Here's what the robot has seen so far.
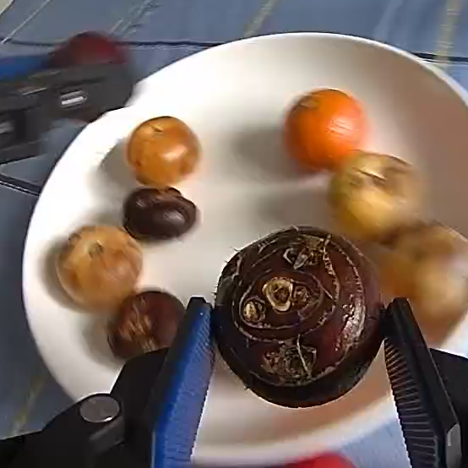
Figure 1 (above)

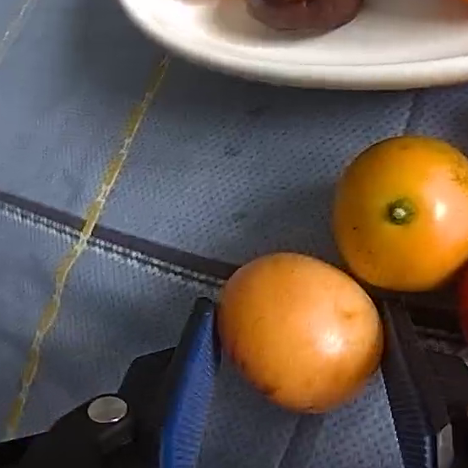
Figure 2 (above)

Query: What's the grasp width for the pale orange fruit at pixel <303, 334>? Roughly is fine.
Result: about 4 centimeters
